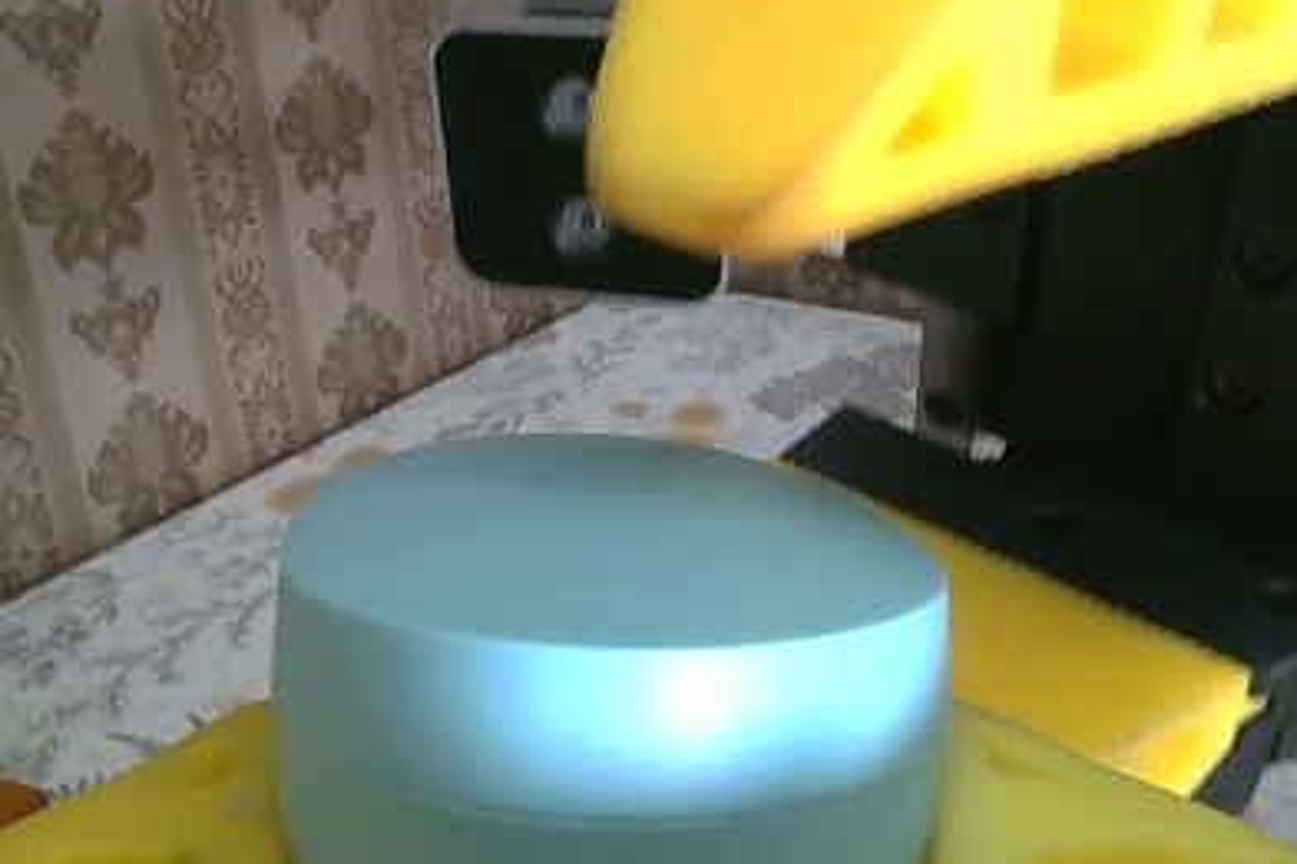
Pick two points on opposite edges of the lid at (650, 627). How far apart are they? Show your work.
True size ~ 3.6 cm
Edges: (279, 627), (947, 627)
Size in pixels = 947 - 279 = 668 px
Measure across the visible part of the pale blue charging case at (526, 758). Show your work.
True size ~ 3.5 cm
Edges: (279, 758), (941, 758)
Size in pixels = 941 - 279 = 662 px
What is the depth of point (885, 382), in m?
0.704
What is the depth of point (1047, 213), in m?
0.148
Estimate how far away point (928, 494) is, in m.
0.154
